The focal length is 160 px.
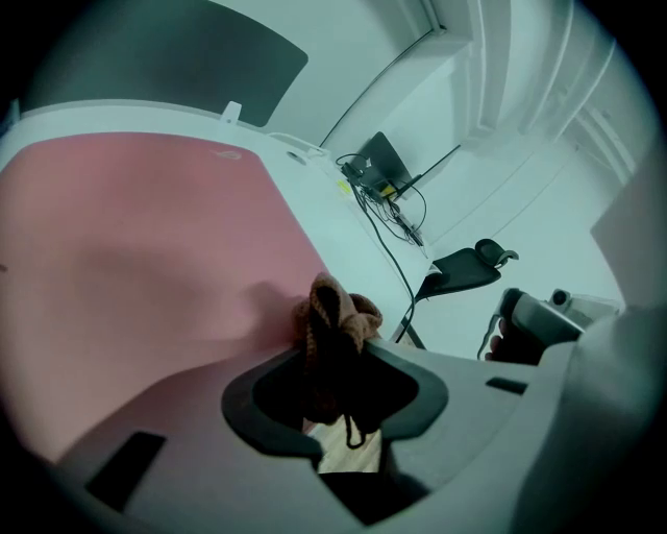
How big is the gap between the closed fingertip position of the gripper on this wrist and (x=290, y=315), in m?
0.050

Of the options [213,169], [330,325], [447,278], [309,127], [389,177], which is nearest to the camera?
[330,325]

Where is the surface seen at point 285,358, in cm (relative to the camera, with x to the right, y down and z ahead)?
(-2.4, 4.6, 7.1)

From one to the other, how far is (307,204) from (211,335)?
243mm

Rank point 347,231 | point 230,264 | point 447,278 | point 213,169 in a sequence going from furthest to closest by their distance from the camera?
point 447,278
point 347,231
point 213,169
point 230,264

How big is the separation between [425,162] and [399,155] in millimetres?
424

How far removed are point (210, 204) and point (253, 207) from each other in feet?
0.173

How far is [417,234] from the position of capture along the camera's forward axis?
0.939 meters

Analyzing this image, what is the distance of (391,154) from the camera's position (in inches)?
27.41

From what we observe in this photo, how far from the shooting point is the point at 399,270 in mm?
348

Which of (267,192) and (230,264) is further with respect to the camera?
(267,192)

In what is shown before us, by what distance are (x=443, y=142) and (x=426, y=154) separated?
206 mm

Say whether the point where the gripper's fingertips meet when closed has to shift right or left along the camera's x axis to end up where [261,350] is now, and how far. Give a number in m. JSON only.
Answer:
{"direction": "left", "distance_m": 0.059}

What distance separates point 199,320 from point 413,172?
4.805 ft

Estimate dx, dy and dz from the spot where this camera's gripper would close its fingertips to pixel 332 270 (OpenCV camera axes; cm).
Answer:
(-0.8, -4.8, 9.4)

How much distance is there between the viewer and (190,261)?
0.097 m

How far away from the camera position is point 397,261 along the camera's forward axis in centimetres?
42.5

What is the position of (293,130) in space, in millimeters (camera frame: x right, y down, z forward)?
(-187, -638, 595)

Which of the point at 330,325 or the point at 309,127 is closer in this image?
the point at 330,325

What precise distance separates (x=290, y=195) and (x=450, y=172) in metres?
1.650

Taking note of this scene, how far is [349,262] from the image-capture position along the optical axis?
0.243 meters

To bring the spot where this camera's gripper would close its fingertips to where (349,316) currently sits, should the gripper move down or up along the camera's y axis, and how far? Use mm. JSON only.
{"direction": "up", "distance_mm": 23}

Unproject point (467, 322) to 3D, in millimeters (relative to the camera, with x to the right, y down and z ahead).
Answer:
(1414, 595, 1316)

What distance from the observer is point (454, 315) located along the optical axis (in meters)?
1.385

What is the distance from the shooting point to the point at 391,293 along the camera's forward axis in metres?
0.275

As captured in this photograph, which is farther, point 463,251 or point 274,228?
point 463,251

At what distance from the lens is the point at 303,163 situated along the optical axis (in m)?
0.405
